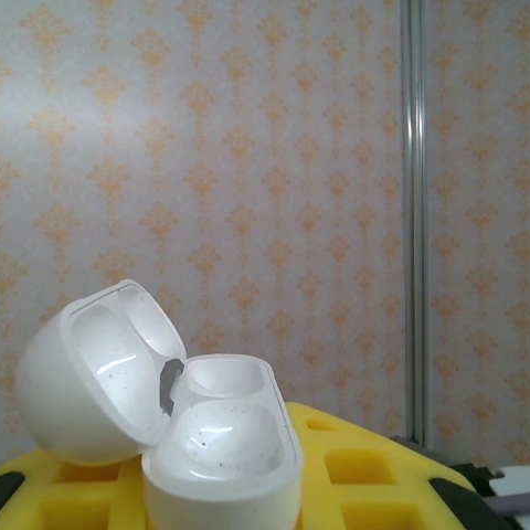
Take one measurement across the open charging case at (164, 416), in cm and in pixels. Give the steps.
Actual size ≈ 4.2 cm
Opposite edges: (34, 337), (300, 500)
Apparent size = √((300 − 34)² + (500 − 337)²) = 312 px
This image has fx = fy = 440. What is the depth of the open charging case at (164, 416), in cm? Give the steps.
Depth = focal length × actual size / apparent size = 440 × 4.2 / 312 = 5.9 cm
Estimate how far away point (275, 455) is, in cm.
6.1
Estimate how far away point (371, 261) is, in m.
0.864
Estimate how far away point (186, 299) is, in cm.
66.3
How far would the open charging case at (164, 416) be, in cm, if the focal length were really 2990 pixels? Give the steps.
Depth = focal length × actual size / apparent size = 2990 × 4.2 / 312 = 40.2 cm
